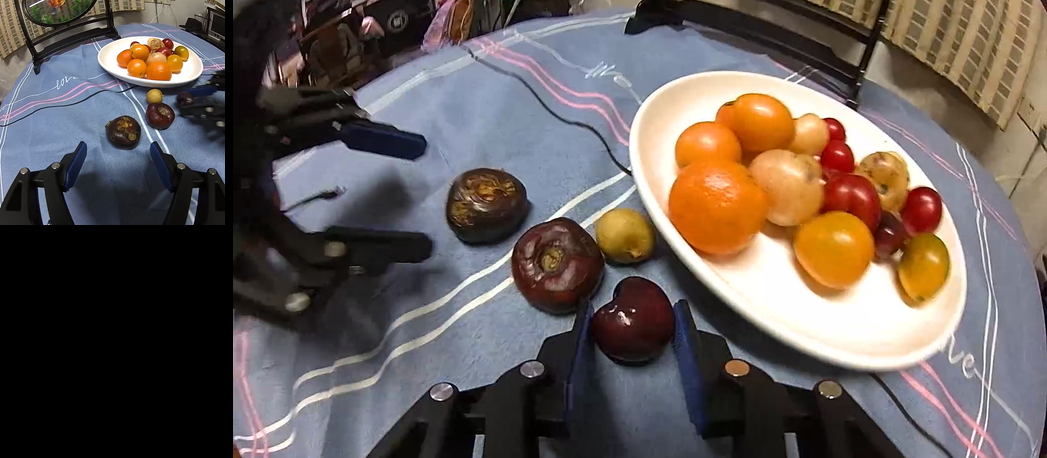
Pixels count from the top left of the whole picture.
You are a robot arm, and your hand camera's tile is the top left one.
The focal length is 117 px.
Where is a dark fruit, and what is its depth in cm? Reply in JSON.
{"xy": [123, 132], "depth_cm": 13.5}
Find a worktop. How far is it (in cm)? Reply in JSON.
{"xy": [52, 125], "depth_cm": 17.7}
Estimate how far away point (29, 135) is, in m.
0.17
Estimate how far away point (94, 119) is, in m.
0.18
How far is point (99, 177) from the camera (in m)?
0.12
